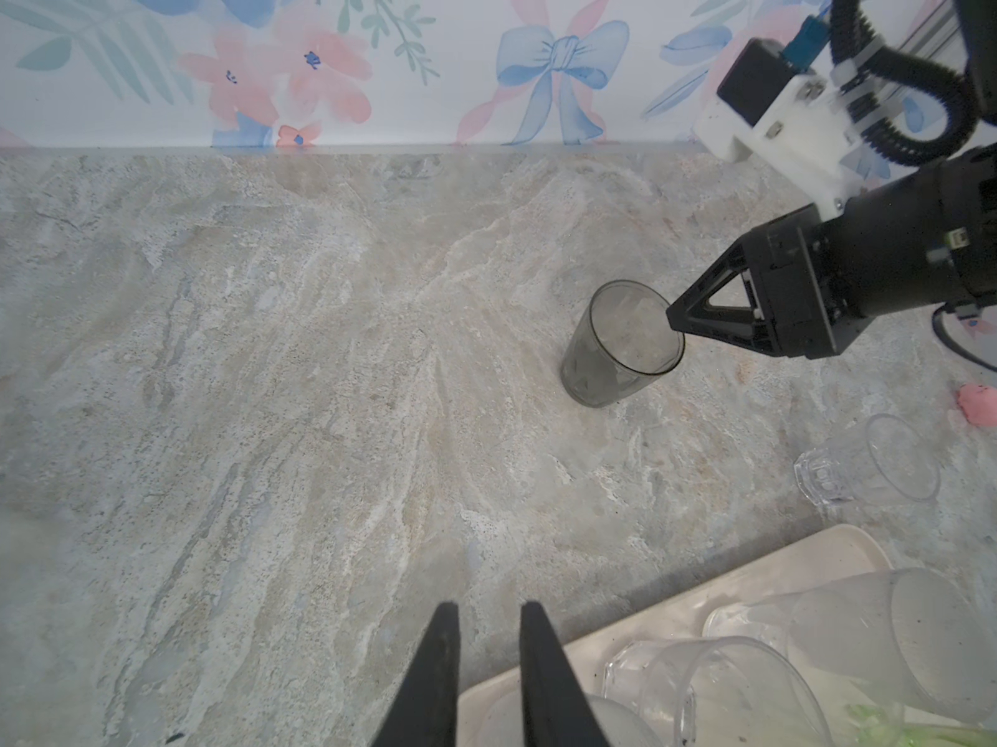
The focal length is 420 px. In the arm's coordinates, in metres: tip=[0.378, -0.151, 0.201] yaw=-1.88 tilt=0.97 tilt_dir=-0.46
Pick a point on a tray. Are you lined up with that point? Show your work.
Tray: pixel (837, 553)
Going straight down, the gripper lands at: (423, 622)
Error right in the image ~ 0.339 m
Error up in the image ~ 0.045 m
Image right, in the arm's axes = (cos(yaw), sin(yaw)) = (cos(-1.88), sin(-1.88)) = (-0.304, -0.953)
Image up, in the arm's axes = (-sin(yaw), cos(yaw)) = (0.953, -0.304)
Move = error right * image right + error up * image up = 0.339 * (-0.304, -0.953) + 0.045 * (0.953, -0.304) = (-0.060, -0.337) m
Goal = tip + move = (0.378, -0.151) + (-0.060, -0.337) = (0.318, -0.488) m
Length of the move = sqrt((-0.060)**2 + (-0.337)**2) = 0.342 m
Lined up (within 0.02 m)? 0.342 >= 0.02, so no
